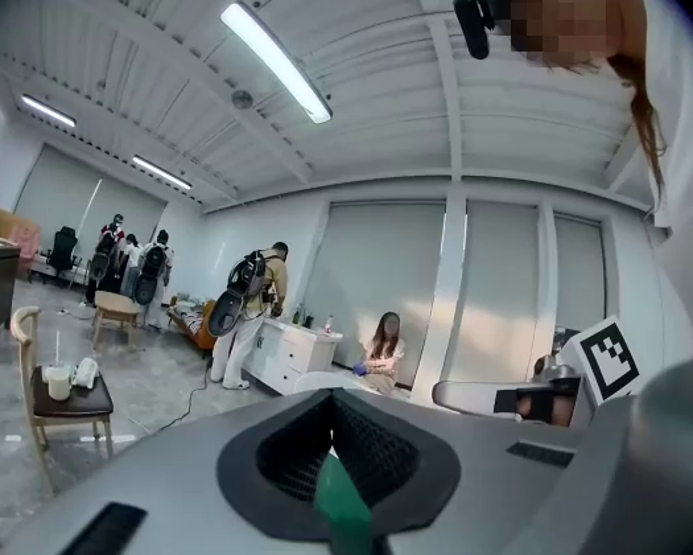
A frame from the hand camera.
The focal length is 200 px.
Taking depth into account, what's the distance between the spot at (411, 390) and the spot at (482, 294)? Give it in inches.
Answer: 46
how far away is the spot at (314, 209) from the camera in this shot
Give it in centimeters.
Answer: 284
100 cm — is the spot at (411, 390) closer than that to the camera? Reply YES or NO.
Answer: NO
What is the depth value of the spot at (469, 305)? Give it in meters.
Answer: 1.77
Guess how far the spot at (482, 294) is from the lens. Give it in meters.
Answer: 1.75
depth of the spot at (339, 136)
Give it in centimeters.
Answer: 207
